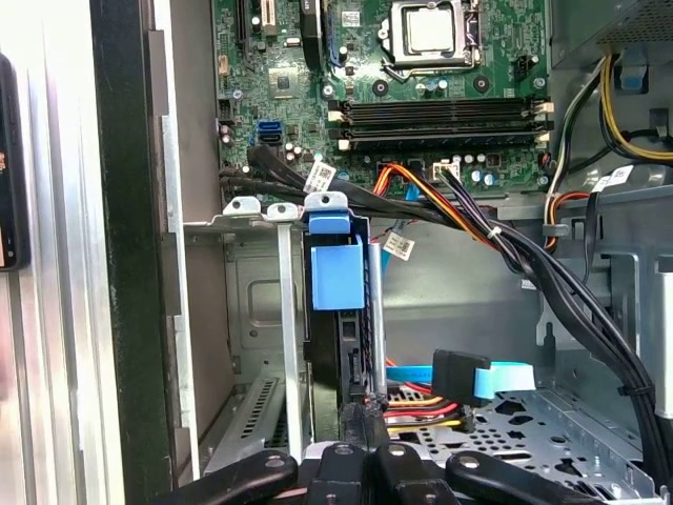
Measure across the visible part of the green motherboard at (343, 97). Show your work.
Real span ≈ 24.0 cm
Edge pixels: (218, 97), (545, 97)
Span in the image = 545 - 218 = 327 px
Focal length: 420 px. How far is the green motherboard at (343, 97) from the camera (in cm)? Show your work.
Depth = focal length × real span / span in the image = 420 × 24.0 / 327 = 30.8 cm
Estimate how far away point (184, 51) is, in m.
0.24
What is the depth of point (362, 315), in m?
0.18
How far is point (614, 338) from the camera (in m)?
0.21
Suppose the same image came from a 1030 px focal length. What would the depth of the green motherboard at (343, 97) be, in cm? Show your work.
Depth = focal length × real span / span in the image = 1030 × 24.0 / 327 = 75.6 cm
